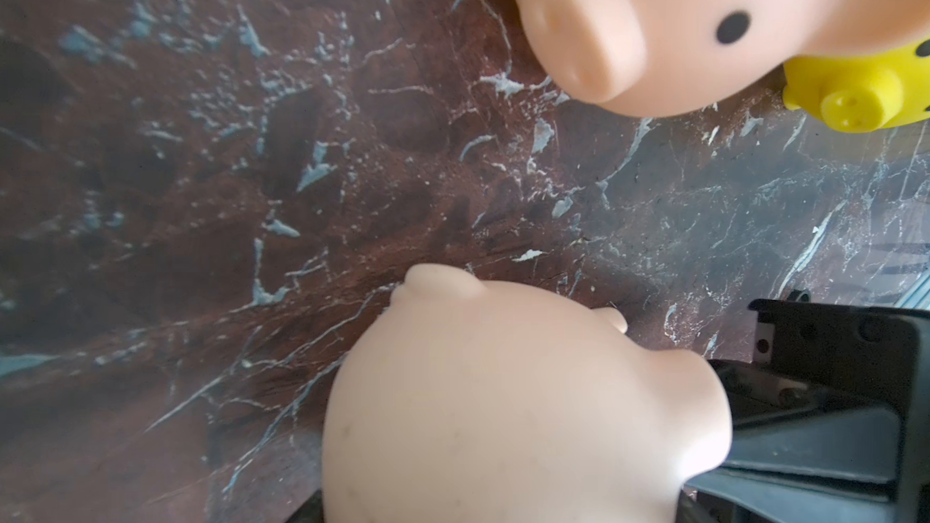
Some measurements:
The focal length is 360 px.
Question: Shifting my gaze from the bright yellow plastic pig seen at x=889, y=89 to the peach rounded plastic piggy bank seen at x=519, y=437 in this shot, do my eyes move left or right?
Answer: left

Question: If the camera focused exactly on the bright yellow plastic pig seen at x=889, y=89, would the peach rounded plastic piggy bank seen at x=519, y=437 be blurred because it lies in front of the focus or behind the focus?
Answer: in front of the focus

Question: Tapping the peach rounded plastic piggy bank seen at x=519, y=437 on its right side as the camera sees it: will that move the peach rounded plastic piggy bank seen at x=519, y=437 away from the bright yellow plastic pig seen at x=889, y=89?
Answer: yes

